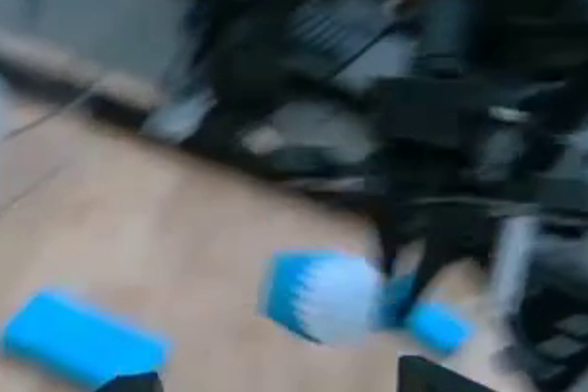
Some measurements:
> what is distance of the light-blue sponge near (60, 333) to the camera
42.7 cm
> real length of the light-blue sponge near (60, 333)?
9.9 cm
